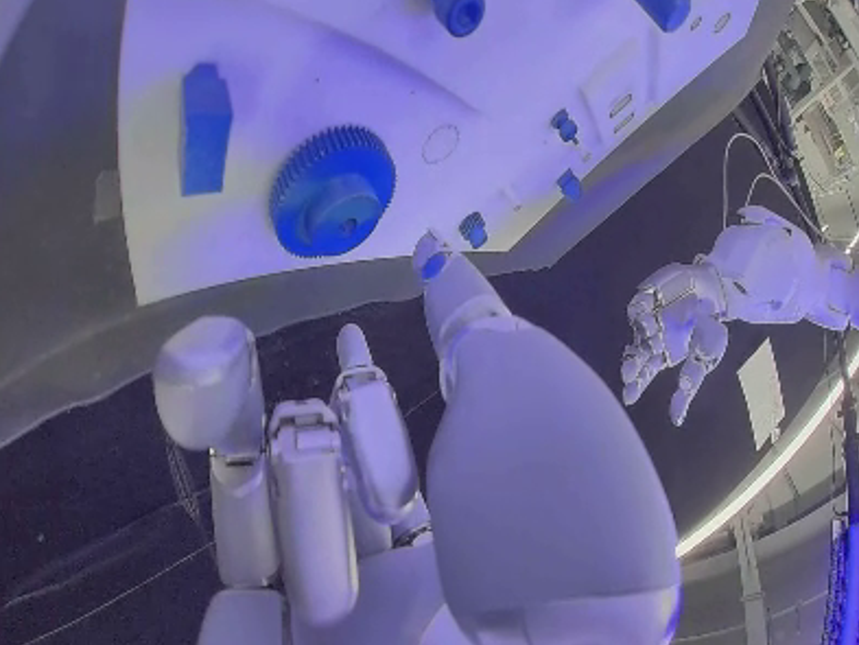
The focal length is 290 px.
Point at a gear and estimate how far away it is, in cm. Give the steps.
Position in the image: (331, 189)
Opposite edges: (281, 244), (381, 143)
Span in the image = √((381 − 281)² + (244 − 143)²) = 142 px
Real span ≈ 5.6 cm
Depth = focal length × real span / span in the image = 290 × 5.6 / 142 = 11.4 cm
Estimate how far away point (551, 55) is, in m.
0.112
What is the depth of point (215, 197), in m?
0.087
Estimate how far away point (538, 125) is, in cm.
17.4
